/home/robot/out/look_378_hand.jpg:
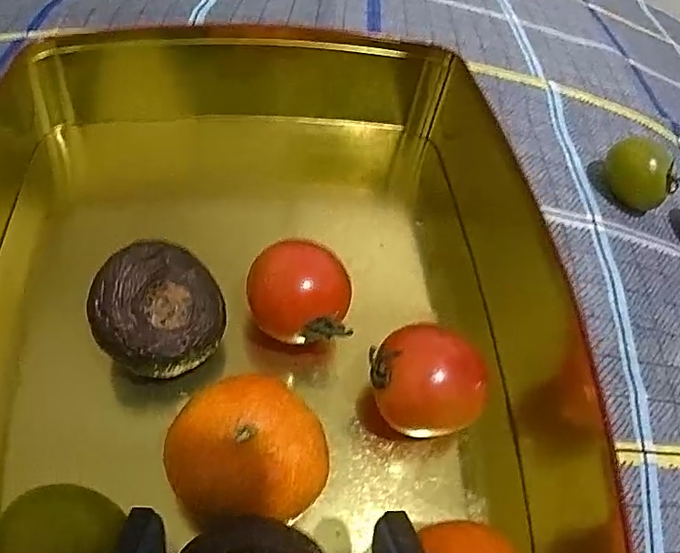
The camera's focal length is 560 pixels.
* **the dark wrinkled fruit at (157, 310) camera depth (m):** 0.15
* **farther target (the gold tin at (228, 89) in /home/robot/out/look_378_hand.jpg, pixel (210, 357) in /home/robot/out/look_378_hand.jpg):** gold tin at (228, 89) in /home/robot/out/look_378_hand.jpg
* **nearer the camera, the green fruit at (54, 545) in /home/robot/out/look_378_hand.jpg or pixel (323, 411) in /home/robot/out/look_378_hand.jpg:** green fruit at (54, 545) in /home/robot/out/look_378_hand.jpg
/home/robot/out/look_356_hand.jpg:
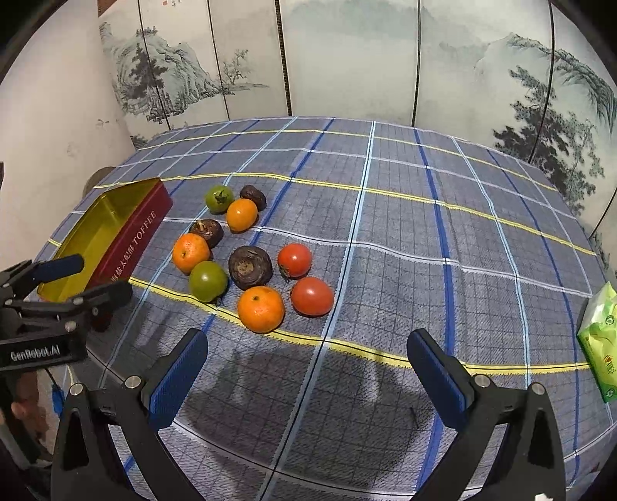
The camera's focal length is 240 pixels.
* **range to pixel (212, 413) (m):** 0.14
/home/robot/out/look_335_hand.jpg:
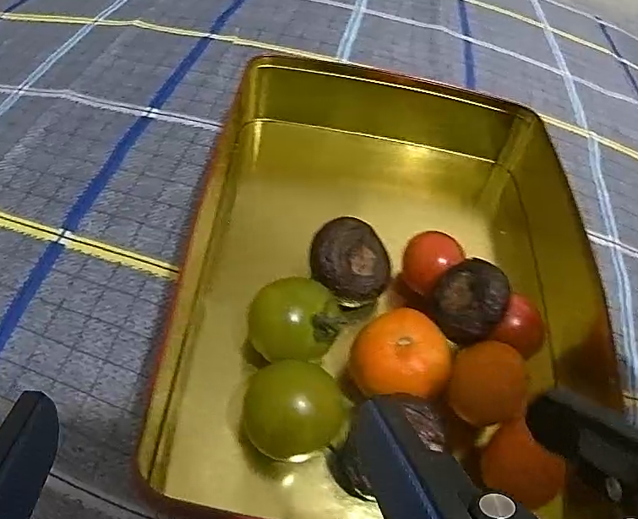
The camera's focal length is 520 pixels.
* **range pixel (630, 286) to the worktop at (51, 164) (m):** 0.35
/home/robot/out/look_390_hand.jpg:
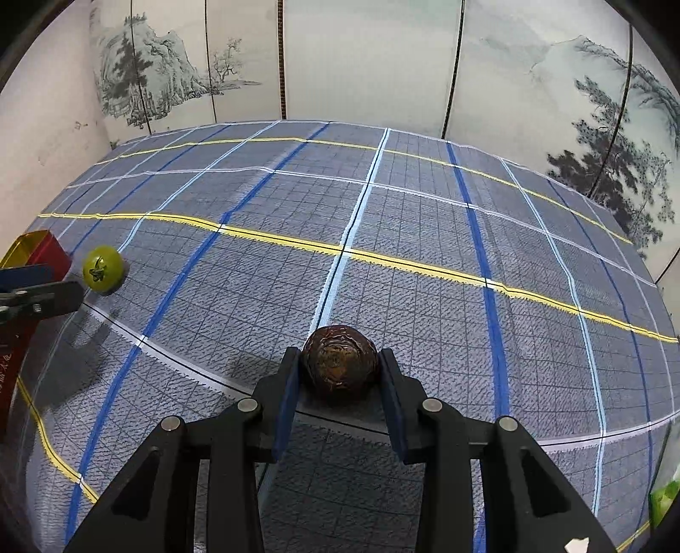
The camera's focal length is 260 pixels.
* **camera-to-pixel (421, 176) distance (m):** 0.26
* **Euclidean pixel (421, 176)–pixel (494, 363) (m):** 0.22
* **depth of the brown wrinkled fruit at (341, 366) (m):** 0.10
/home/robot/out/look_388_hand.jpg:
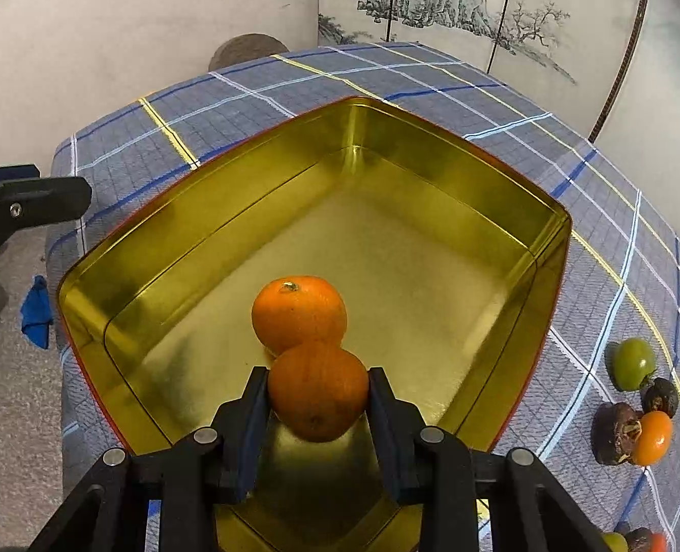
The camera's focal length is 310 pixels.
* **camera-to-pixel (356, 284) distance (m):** 0.17
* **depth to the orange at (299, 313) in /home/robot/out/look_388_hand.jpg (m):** 0.12
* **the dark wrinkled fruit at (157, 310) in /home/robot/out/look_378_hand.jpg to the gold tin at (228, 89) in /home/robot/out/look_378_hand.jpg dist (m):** 0.12
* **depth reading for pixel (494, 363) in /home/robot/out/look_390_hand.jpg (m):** 0.12
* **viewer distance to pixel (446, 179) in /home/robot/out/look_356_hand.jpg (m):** 0.32
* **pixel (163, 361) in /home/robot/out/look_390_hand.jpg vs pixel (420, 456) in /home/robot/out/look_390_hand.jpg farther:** pixel (163, 361) in /home/robot/out/look_390_hand.jpg
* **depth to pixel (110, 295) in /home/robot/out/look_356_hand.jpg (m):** 0.11
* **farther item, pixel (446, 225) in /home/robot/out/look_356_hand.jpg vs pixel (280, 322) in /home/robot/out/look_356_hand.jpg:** pixel (446, 225) in /home/robot/out/look_356_hand.jpg
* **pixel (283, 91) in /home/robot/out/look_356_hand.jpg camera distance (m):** 0.78
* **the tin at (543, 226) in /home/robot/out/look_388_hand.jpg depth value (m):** 0.17
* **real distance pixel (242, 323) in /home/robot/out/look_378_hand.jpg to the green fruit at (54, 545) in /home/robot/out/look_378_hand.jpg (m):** 0.09
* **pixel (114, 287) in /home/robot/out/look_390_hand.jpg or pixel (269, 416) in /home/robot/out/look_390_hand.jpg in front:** pixel (269, 416) in /home/robot/out/look_390_hand.jpg
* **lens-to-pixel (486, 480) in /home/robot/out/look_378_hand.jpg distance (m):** 0.16
